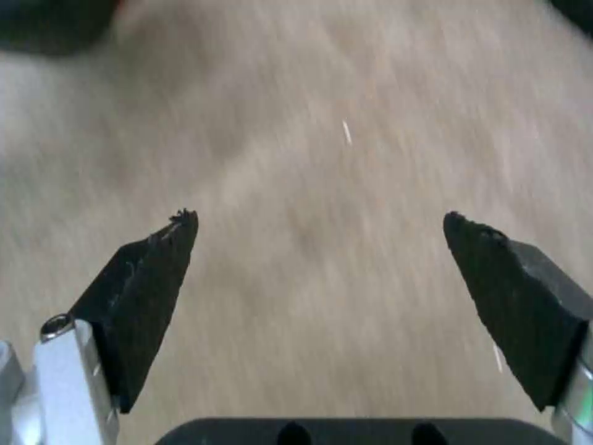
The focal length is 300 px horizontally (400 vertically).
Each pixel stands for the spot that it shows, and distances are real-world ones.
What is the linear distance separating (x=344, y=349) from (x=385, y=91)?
30.3cm

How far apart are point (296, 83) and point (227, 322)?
28.1cm

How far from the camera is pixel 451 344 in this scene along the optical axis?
35.0cm

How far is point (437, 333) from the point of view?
35.3 centimetres

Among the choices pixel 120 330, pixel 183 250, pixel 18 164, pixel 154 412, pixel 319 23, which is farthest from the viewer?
pixel 319 23

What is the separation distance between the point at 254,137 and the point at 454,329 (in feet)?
1.031

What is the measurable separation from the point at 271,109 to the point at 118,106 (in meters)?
0.211

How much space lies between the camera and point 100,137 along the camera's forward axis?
1.294 ft

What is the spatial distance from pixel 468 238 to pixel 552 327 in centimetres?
3.7

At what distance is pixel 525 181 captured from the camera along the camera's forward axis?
17.20 inches

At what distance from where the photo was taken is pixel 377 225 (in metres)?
0.392

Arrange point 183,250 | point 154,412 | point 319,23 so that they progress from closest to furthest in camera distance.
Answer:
point 183,250 → point 154,412 → point 319,23

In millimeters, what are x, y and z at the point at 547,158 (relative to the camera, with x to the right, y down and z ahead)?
(382, -72, 454)

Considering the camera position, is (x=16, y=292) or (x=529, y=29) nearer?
(x=16, y=292)

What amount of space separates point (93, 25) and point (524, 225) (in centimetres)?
66.7

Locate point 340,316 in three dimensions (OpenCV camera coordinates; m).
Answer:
(0.050, 0.082, 0.349)

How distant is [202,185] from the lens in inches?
15.21

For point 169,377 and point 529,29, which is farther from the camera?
point 529,29

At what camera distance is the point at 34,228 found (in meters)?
0.348

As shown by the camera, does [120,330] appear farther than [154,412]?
No

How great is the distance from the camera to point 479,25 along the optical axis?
0.541 meters

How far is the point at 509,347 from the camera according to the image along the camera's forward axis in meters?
0.088

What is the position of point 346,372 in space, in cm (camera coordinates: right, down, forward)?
(5.4, 12.5, 32.9)
